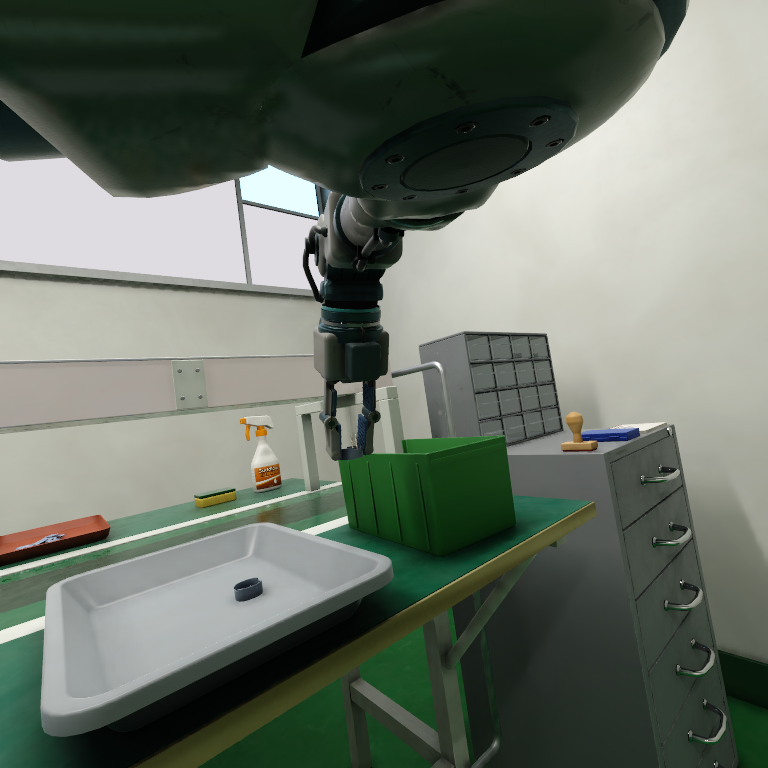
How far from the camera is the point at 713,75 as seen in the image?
1094 mm

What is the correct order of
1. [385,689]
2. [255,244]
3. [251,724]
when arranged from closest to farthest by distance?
[251,724] → [385,689] → [255,244]

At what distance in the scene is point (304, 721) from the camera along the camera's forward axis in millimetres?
1282

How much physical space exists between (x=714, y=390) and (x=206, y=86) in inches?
56.49

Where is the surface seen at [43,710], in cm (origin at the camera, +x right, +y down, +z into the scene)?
(-19.3, 18.5, 23.0)

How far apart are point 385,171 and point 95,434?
202.9 centimetres

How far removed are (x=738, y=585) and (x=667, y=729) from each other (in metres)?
0.603

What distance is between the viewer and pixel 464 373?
0.990 meters

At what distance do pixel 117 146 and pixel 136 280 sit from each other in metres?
2.108

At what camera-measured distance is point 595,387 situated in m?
1.382

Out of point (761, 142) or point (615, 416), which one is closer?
point (761, 142)

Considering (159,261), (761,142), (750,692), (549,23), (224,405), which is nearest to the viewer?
(549,23)

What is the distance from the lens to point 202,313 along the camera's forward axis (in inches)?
80.71

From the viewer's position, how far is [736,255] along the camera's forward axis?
1082 millimetres

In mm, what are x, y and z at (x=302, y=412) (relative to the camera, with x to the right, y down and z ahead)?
(-218, 76, 1084)

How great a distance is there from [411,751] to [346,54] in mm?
1495

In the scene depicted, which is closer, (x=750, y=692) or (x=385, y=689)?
(x=750, y=692)

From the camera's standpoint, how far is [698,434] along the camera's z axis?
1.171m

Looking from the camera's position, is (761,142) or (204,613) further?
(761,142)

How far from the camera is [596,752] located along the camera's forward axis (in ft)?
2.590

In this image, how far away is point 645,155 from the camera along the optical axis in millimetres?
1226

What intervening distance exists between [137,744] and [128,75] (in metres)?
0.347

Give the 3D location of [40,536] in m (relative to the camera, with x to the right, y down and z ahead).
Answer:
(-0.820, 0.364, 0.967)
